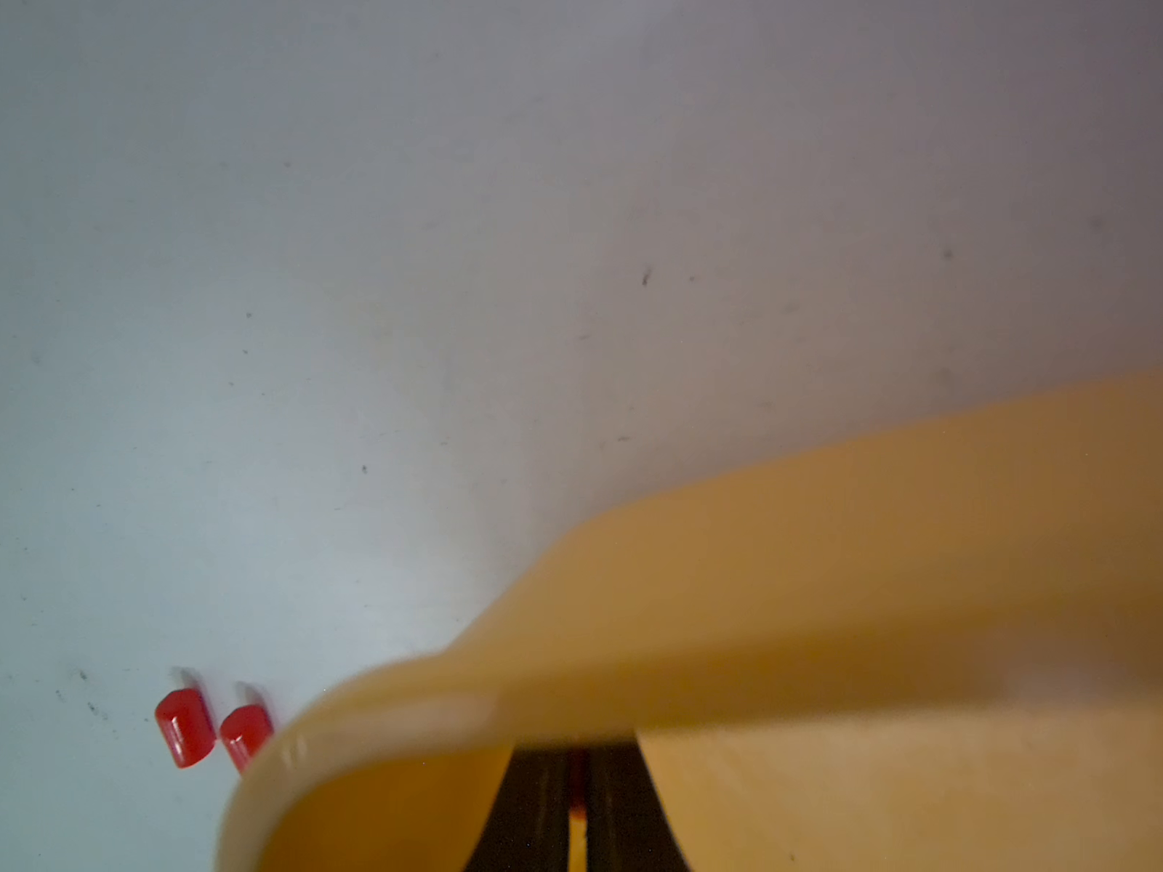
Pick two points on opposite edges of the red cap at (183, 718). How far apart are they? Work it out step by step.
Real size ≈ 2.4 cm
Endpoints: (171, 692), (202, 758)
Size in the image = sqrt((202 - 171)^2 + (758 - 692)^2) = 73 px
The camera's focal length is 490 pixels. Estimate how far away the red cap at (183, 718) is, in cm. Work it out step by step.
Distance = focal length * real size / size in the image = 490 * 2.4 / 73 = 16.1 cm
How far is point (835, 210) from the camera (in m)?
0.073
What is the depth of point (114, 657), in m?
0.181
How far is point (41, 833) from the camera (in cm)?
25.7
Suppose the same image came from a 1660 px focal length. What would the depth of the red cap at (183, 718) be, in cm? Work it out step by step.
Distance = focal length * real size / size in the image = 1660 * 2.4 / 73 = 54.6 cm
